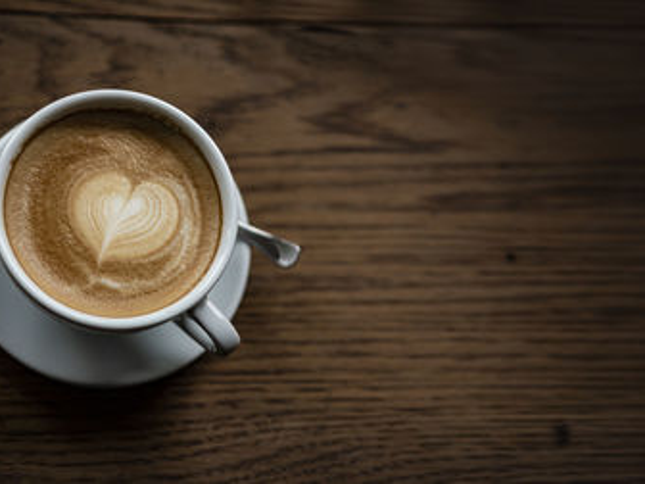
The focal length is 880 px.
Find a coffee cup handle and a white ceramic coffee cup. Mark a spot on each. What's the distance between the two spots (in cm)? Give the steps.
Coffee cup handle: pixel (210, 329), depth ≈ 37.3 cm
White ceramic coffee cup: pixel (192, 300), depth ≈ 37.3 cm
Difference across the image ≈ 1.4 cm
Depth difference = 37.3 − 37.3 = 0.0 cm
Distance = √(difference across the image² + depth difference²) = √(1.4² + 0.0²) = 1.4 cm
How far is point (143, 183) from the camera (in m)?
0.394
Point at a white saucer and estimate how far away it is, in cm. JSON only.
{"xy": [54, 335], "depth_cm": 40.3}
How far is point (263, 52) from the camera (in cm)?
46.4
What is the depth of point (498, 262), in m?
0.469
